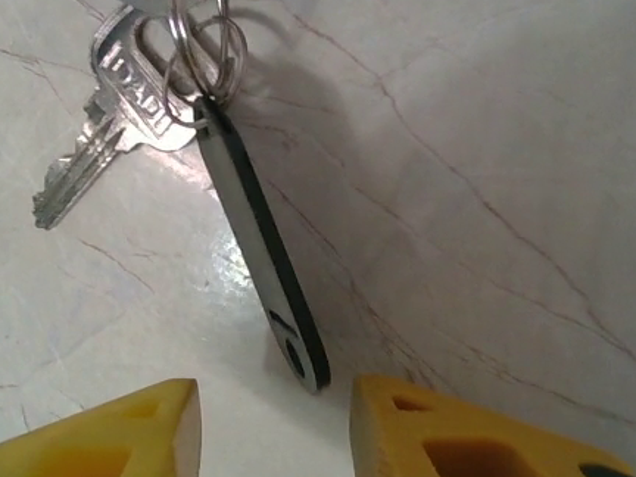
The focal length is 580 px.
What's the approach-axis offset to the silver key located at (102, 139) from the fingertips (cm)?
3.2 cm
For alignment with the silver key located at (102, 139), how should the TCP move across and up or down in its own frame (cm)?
left by 3.1 cm, up by 3.4 cm
